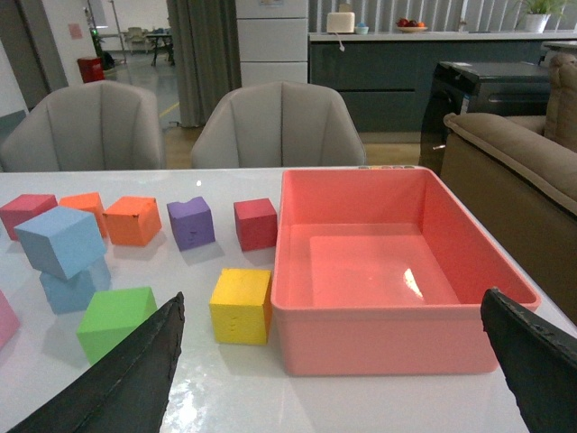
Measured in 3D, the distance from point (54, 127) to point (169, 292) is 851 millimeters.
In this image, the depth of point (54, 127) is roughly 1051 millimeters.
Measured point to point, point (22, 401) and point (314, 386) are 295 millimeters apart.
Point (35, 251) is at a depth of 411 millimeters.
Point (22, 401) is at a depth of 359 millimeters.
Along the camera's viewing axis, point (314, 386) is 370 millimeters out.
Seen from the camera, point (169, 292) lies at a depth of 498 millimeters.
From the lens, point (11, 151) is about 976 millimeters away.
